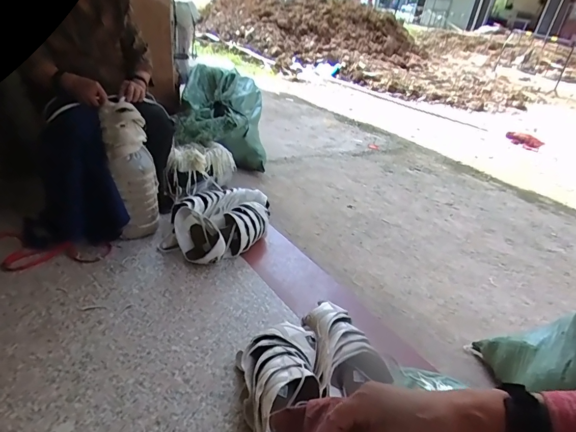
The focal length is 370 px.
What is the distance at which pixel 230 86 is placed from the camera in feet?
7.722

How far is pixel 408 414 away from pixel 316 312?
690 millimetres

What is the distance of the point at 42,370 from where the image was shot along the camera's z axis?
91.0 centimetres

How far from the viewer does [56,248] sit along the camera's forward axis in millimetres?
1299

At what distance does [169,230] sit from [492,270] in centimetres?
145.2

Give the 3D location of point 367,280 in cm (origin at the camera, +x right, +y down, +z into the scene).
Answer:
(29.4, 23.9, 136.7)

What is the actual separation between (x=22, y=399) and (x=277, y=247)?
0.875m

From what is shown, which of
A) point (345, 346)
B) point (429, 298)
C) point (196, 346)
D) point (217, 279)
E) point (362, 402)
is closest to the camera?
point (362, 402)

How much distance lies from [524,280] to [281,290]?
1184mm

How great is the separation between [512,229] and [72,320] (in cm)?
220.7

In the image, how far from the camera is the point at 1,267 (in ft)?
3.952

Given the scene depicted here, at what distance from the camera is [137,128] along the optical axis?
4.173 ft

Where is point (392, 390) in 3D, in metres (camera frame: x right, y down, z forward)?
(0.099, 0.165, 0.350)

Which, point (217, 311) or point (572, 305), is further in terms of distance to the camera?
point (572, 305)

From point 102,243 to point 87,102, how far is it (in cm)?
50.1

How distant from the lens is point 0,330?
99.5 cm

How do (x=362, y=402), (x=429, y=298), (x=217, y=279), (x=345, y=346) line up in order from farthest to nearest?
1. (x=429, y=298)
2. (x=217, y=279)
3. (x=345, y=346)
4. (x=362, y=402)

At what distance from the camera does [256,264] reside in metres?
1.360

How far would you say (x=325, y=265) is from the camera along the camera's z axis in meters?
1.403

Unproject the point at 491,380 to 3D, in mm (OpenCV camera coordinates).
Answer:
(582, 472, 1057)

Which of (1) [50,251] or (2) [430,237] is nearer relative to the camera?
(1) [50,251]

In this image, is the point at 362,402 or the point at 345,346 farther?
the point at 345,346

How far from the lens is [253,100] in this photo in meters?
2.339
